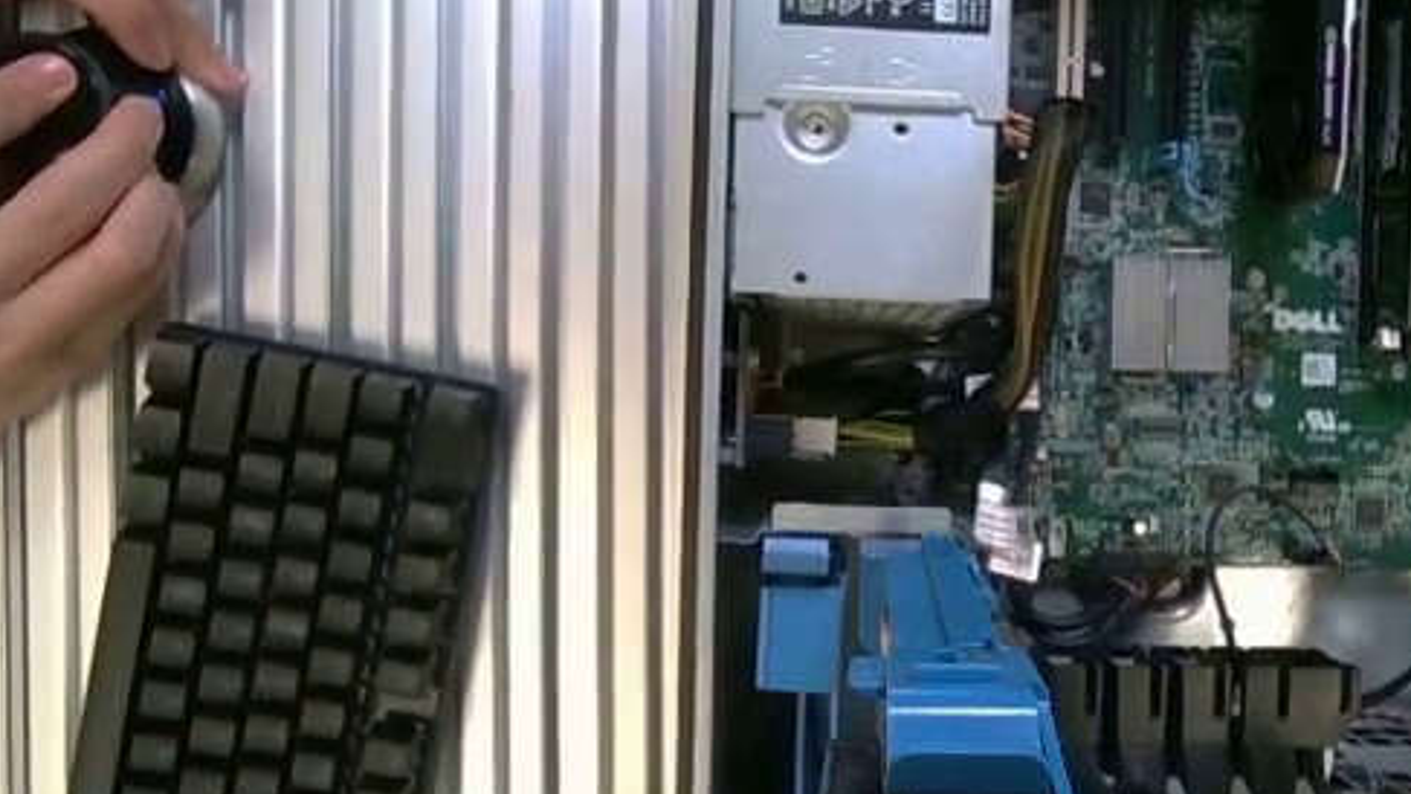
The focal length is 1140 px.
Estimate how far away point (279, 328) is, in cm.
43.5
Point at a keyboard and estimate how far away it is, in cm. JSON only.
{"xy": [291, 552], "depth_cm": 40.5}
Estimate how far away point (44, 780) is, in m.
0.436
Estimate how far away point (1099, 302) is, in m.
0.427
